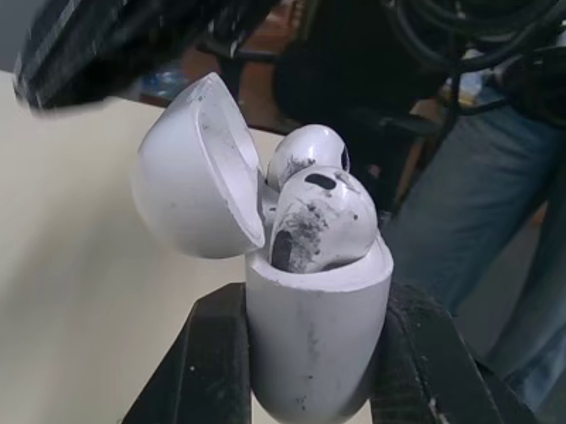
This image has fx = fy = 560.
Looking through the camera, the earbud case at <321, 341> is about 3 inches away.
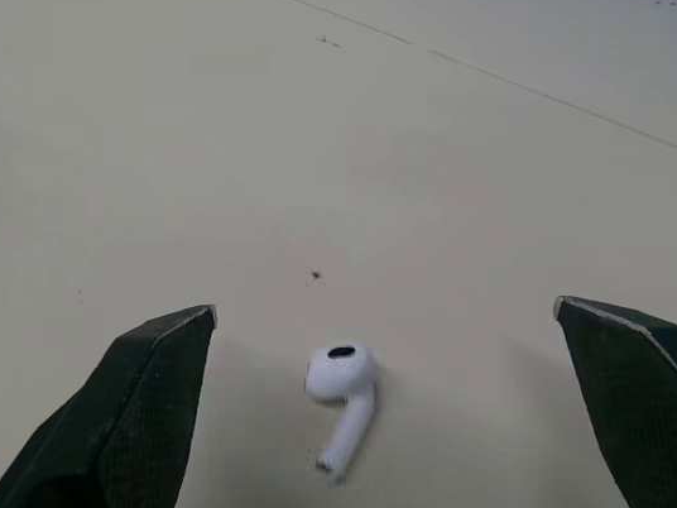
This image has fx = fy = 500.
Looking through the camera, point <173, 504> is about 3 inches away.
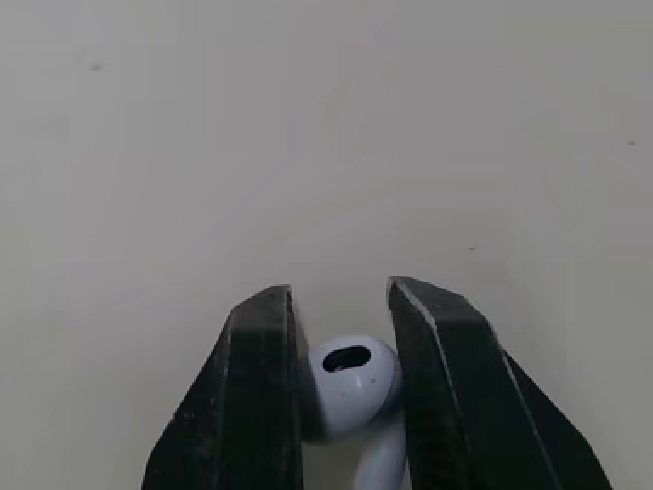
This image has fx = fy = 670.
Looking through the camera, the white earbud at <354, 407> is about 3 inches away.
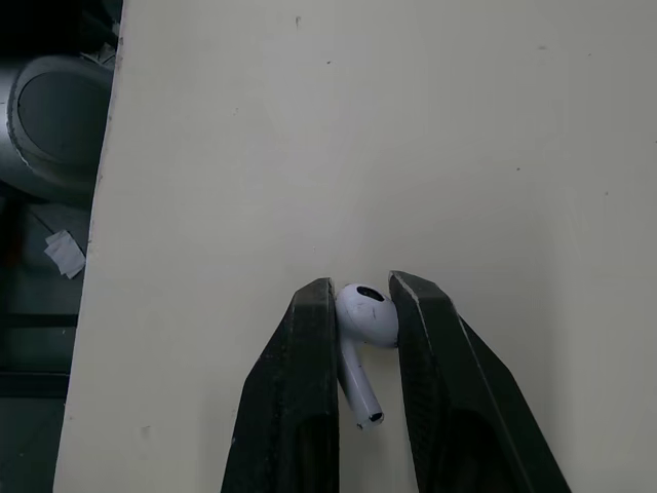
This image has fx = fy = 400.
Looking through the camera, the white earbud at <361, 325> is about 3 inches away.
